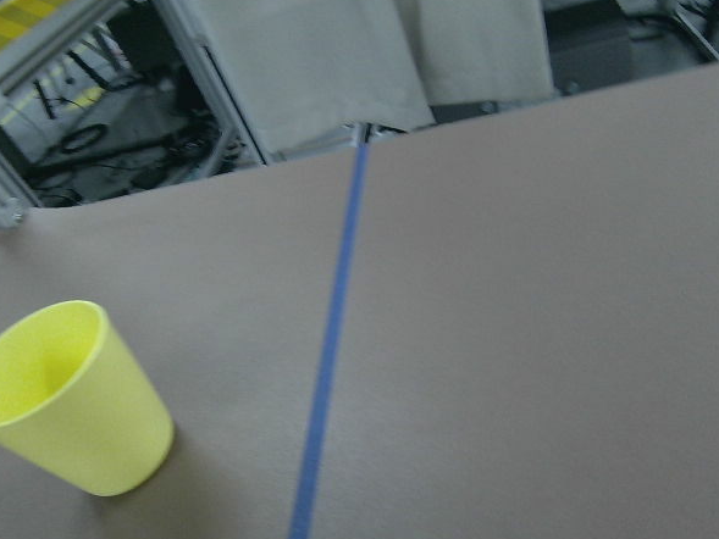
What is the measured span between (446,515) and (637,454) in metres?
0.092

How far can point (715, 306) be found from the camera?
1.023ft

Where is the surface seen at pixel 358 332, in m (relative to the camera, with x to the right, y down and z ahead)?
(-0.001, 0.042, 0.383)

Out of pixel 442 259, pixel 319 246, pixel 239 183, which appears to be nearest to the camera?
pixel 442 259

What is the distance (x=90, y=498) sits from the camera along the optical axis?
1.081ft

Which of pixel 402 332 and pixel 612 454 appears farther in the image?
pixel 402 332

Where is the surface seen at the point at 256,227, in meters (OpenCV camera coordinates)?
(-0.093, -0.038, 0.514)

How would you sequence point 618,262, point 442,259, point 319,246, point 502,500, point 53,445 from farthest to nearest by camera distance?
point 319,246 > point 442,259 > point 618,262 > point 53,445 > point 502,500

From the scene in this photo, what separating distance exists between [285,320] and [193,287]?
0.110m

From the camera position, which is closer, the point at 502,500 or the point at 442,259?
the point at 502,500

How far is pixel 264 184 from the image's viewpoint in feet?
1.883

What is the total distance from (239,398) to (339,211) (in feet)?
0.638

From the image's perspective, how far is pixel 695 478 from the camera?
0.244m

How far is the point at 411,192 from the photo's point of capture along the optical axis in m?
0.481

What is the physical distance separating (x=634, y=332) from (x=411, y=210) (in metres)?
0.202

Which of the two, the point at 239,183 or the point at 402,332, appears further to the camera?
the point at 239,183

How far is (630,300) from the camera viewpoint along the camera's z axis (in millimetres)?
333

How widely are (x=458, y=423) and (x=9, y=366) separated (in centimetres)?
25.6

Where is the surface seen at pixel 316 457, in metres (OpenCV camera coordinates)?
(-0.023, 0.102, 0.308)

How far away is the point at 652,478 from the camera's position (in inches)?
9.79

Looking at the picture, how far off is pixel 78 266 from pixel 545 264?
1.467 feet

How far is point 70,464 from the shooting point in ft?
0.990

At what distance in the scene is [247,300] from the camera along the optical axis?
1.447 feet
